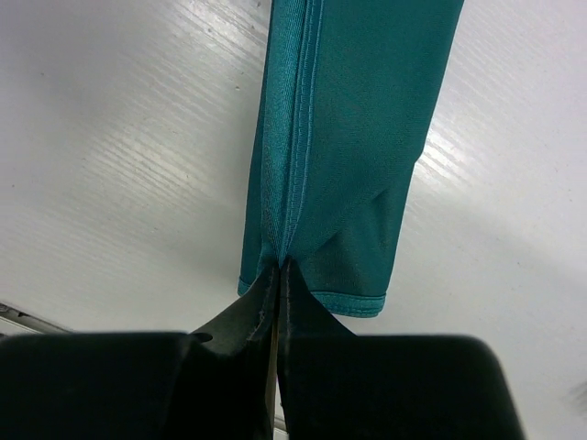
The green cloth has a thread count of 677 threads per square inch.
<question>please estimate depth for point <383, 158>
[m]</question>
<answer>Estimated at 0.173 m.</answer>
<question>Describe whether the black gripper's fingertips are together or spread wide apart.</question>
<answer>The gripper's fingertips are close together.</answer>
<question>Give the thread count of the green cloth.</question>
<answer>The green cloth has a thread count of 677 threads per square inch.</answer>
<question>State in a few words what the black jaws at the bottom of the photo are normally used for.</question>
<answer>Gripping and picking up objects</answer>
<question>I want to know how far point <384, 38> is from the camera. [m]</question>
<answer>It's roughly 0.158 m from the lens.</answer>
<question>depth from camera for the spot at <359, 137>
[m]</question>
<answer>Looks like 0.168 m.</answer>
<question>Estimate the camera's range to point <495, 308>. [m]</question>
<answer>Its depth is about 0.216 m.</answer>
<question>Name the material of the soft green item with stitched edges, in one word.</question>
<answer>Fabric</answer>
